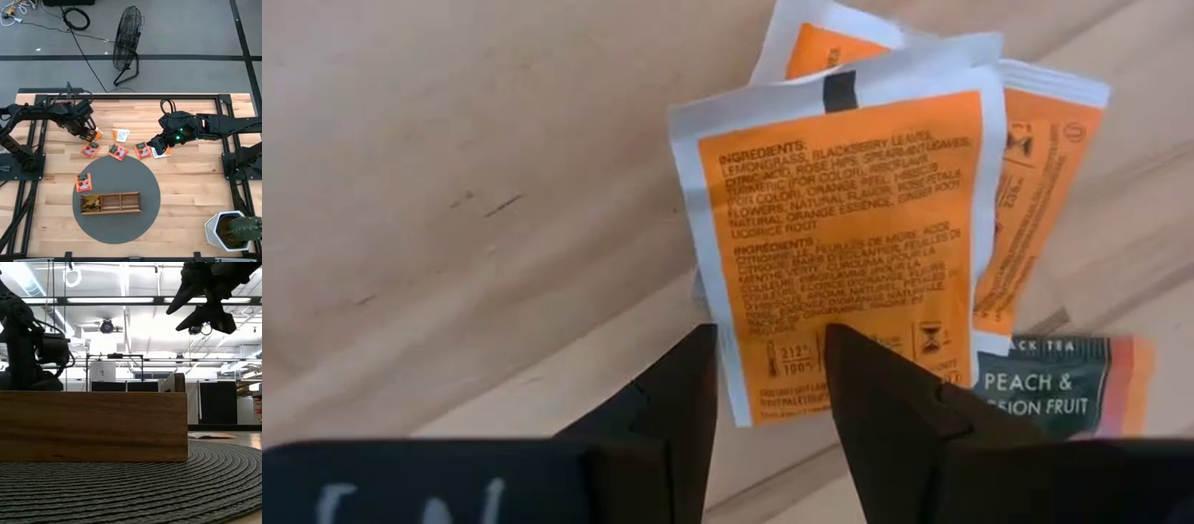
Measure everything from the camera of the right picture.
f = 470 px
Operator: Give the horizontal offset in the image from the fingertips to the orange sachet @ (x=853, y=239). (in mm)
Robot: The horizontal offset in the image from the tool tip to the orange sachet @ (x=853, y=239) is 16 mm to the right.
Operator: Give the vertical distance between the gripper's pointing direction and the orange sachet @ (x=853, y=239) in the hand-mounted camera view. (in mm)
Robot: From the hand camera's perspective, the orange sachet @ (x=853, y=239) is offset from the gripper centerline by 27 mm up.
Operator: Let me know the depth of the orange sachet @ (x=853, y=239). (in mm)
Robot: As far as I can tell, the orange sachet @ (x=853, y=239) is 100 mm from the camera.
